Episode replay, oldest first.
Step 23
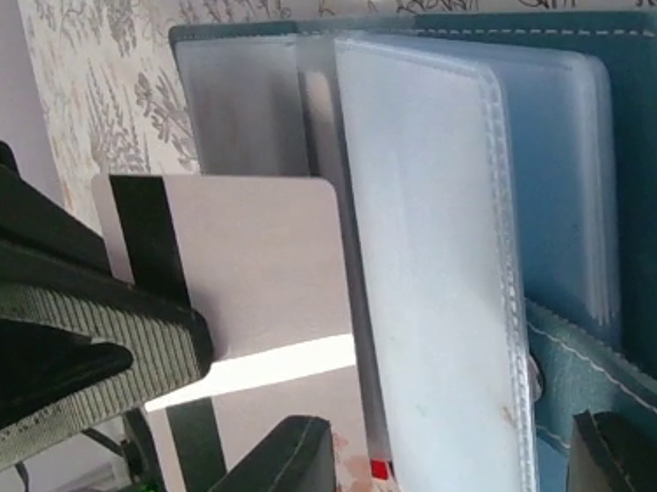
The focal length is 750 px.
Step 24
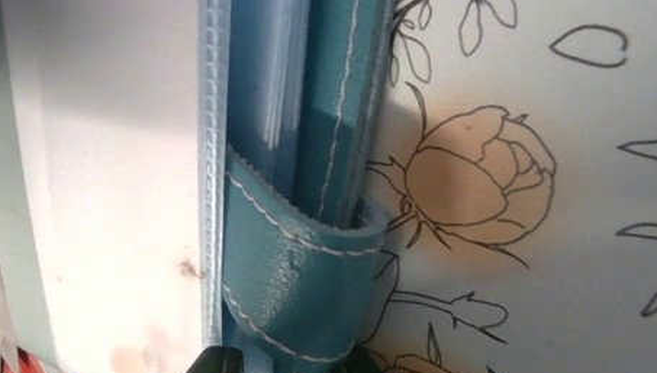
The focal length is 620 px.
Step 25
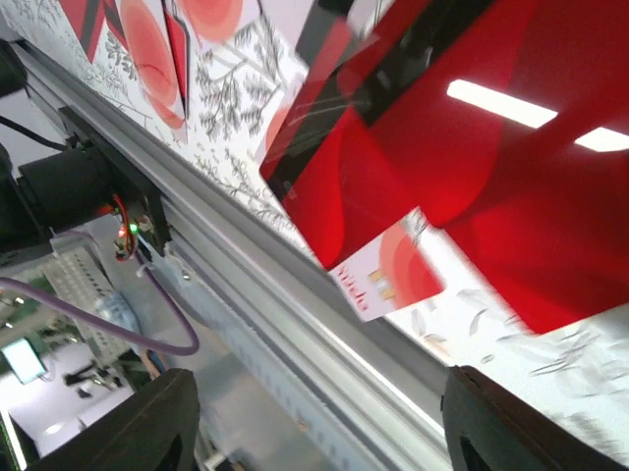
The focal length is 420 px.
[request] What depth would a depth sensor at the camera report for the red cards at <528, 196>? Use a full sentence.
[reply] Looking through the camera, the red cards at <528, 196> are about 9.5 centimeters away.
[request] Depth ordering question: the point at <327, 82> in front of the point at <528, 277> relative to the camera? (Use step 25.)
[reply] No.
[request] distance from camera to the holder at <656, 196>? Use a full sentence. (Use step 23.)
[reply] In camera coordinates, the holder at <656, 196> has a depth of 8.4 centimeters.
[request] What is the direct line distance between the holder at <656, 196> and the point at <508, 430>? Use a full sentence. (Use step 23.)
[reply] A string stretched from the holder at <656, 196> to the point at <508, 430> would measure 4.1 centimeters.
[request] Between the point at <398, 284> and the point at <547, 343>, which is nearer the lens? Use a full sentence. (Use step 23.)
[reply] Between the point at <547, 343> and the point at <398, 284>, the one that comes first in depth is the point at <547, 343>.
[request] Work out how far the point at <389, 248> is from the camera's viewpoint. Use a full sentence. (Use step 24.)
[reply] Relative to the camera, the point at <389, 248> sits at a depth of 8.4 centimeters.
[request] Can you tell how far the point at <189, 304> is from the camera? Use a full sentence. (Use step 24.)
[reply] The point at <189, 304> is at a depth of 9.2 centimeters.
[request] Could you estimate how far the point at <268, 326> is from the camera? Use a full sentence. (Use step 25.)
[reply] By my estimate, the point at <268, 326> is 26.4 centimeters from the camera.
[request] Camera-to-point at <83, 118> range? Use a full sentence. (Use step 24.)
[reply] The camera sees the point at <83, 118> at a depth of 8.8 centimeters.
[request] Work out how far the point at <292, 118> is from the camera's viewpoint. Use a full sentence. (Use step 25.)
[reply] Seen from the camera, the point at <292, 118> lies at a depth of 15.0 centimeters.
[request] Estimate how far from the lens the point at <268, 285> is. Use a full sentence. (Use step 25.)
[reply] The distance from the camera to the point at <268, 285> comes out to 23.1 centimeters.
